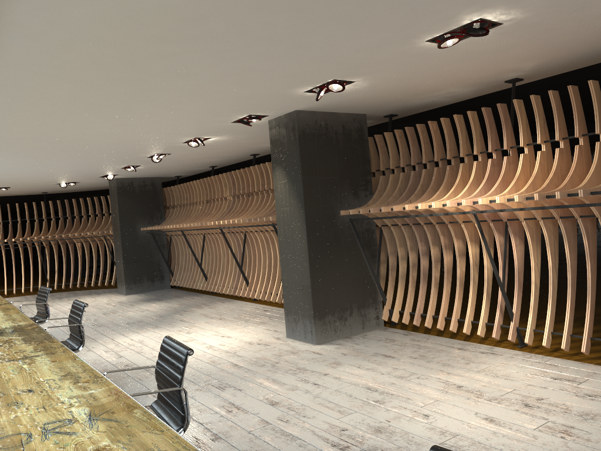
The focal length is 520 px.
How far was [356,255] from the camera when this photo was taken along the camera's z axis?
258 inches

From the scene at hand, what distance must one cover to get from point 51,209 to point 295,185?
415 inches

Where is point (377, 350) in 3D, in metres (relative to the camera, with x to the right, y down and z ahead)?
(0.84, 1.46, 5.68)

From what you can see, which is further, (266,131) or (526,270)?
(526,270)

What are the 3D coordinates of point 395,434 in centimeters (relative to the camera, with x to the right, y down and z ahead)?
(65, 148, 353)

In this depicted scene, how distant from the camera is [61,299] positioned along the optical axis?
12611mm

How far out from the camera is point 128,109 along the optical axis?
17.6 feet

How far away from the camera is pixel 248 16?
125 inches

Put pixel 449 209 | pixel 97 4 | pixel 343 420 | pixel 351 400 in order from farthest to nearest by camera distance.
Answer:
pixel 449 209 > pixel 351 400 > pixel 343 420 > pixel 97 4

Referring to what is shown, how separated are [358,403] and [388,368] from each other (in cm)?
93

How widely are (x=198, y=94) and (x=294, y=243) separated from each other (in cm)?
222

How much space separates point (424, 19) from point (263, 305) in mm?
6638

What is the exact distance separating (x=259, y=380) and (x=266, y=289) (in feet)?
14.4

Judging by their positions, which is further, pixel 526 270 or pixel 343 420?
pixel 526 270

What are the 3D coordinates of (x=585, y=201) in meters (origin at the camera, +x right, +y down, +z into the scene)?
(2.43, -0.13, 4.45)

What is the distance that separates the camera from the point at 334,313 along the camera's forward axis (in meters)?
6.31

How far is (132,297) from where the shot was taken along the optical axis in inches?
465

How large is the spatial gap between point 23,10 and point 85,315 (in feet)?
26.3

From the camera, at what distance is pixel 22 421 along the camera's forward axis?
2.25 meters

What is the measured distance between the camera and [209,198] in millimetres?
11190

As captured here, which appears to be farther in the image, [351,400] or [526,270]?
[526,270]

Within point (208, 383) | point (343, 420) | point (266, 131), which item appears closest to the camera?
point (343, 420)

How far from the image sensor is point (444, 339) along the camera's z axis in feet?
19.3
